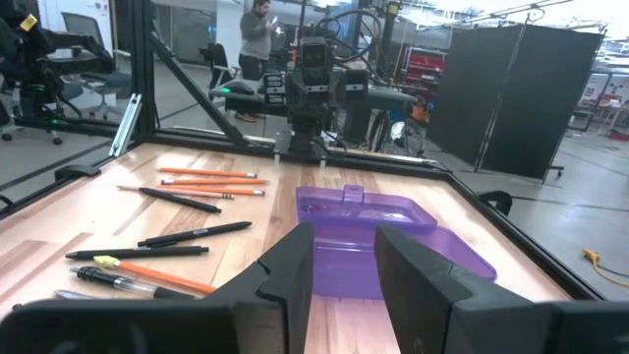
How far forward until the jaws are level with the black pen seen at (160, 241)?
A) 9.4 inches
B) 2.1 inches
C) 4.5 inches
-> A
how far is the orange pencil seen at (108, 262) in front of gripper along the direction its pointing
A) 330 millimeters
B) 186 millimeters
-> B
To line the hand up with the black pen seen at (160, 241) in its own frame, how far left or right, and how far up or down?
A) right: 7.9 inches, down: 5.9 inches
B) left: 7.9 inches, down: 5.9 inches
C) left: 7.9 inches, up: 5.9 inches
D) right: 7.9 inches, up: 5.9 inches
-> B
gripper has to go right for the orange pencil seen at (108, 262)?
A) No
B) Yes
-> A
